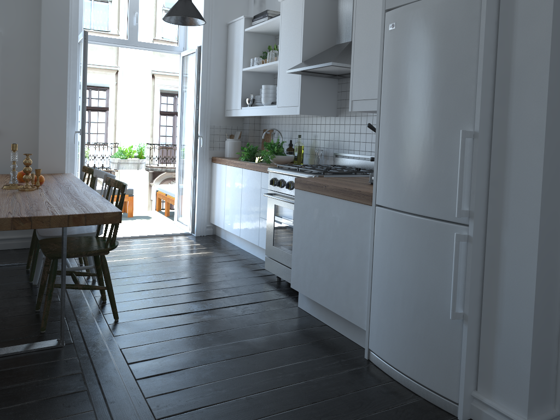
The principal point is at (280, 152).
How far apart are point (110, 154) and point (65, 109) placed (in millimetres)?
8755

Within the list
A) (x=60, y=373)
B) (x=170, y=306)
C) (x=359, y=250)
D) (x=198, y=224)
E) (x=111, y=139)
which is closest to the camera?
(x=60, y=373)

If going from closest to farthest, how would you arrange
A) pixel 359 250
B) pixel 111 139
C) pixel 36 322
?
pixel 359 250, pixel 36 322, pixel 111 139

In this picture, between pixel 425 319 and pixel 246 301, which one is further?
pixel 246 301

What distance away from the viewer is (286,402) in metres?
2.09

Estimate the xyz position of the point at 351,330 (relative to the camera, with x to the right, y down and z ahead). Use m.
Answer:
(0.41, 1.02, 2.76)

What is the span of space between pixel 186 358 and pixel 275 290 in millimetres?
1209

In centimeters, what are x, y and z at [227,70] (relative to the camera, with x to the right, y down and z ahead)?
(-59, -92, 536)

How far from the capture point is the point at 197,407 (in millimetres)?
2020

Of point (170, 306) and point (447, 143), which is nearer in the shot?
point (447, 143)

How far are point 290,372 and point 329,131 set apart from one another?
235 centimetres

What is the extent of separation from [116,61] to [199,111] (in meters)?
8.51

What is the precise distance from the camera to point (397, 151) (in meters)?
2.33

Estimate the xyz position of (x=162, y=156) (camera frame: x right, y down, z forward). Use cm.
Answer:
(-314, 9, 1290)

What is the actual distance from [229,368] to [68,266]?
152 centimetres

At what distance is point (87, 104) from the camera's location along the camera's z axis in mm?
12587

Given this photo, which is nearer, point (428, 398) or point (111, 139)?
point (428, 398)

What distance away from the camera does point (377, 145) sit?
248cm

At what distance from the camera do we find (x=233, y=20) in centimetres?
519

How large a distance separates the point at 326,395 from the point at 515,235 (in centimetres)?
108

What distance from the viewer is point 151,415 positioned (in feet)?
6.38

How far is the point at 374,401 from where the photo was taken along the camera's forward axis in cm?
212

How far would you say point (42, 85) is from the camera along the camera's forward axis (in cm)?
431
